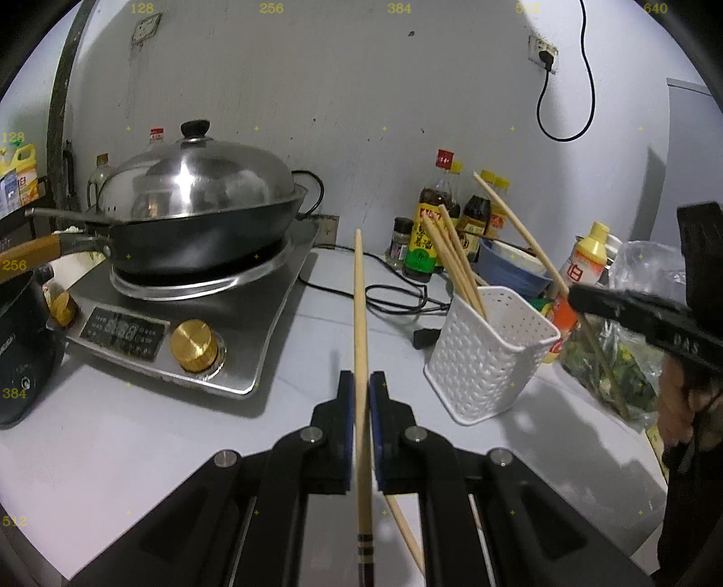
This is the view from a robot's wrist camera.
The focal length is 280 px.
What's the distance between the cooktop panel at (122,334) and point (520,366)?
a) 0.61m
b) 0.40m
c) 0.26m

b)

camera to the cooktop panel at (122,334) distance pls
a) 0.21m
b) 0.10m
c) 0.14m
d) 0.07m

a)

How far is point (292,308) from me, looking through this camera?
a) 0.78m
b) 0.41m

b)

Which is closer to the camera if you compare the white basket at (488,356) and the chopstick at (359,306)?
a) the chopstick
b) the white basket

a)

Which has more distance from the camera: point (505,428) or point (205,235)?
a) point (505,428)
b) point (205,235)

a)

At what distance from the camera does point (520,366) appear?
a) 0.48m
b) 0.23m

b)

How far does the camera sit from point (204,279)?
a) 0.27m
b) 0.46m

a)

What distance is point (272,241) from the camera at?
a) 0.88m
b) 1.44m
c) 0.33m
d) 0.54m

c)

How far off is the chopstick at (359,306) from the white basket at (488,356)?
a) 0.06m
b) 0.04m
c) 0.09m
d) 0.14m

d)

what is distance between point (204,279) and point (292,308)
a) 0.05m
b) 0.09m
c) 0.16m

c)

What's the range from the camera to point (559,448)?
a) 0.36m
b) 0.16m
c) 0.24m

c)

